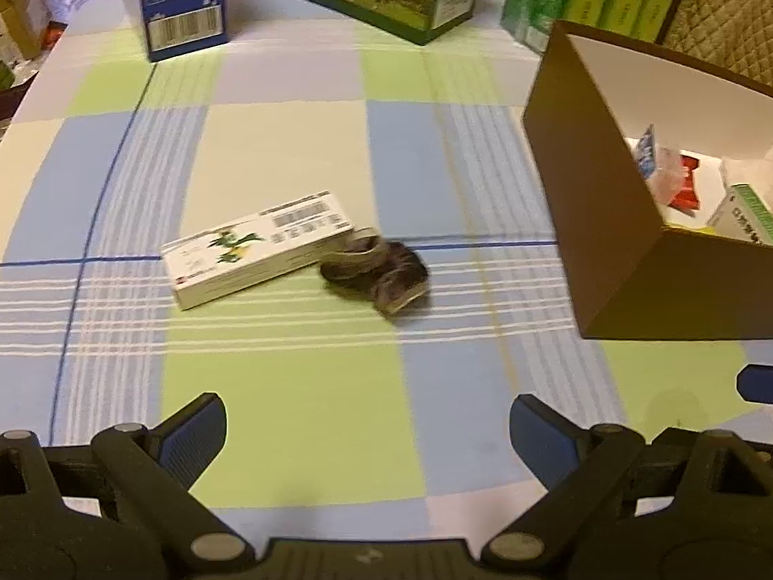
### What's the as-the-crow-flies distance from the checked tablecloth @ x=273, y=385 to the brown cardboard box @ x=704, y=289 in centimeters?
Just about 28.5 centimeters.

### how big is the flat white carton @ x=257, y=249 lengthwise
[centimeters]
Best guess, 12.4 centimeters.

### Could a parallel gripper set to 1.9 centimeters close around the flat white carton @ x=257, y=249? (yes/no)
No

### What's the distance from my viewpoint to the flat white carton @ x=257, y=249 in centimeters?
32.1 centimeters.

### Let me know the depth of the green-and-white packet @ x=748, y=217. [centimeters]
Close to 37.0 centimeters.

